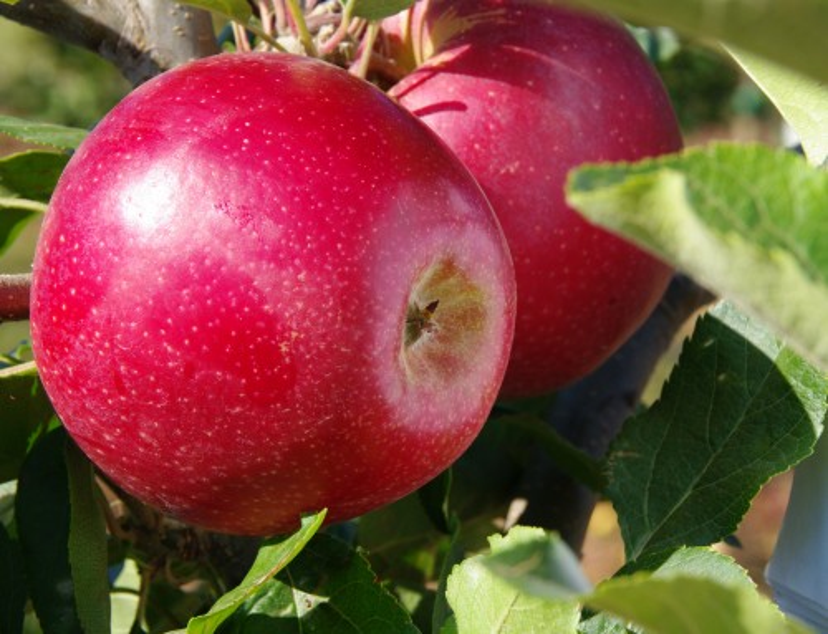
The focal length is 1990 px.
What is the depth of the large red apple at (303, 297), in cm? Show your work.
Opposite edges: (30, 294), (516, 294)
True size ≈ 7.6 cm
Apparent size = 516 - 30 = 486 px
Depth = focal length × true size / apparent size = 1990 × 7.6 / 486 = 31.1 cm
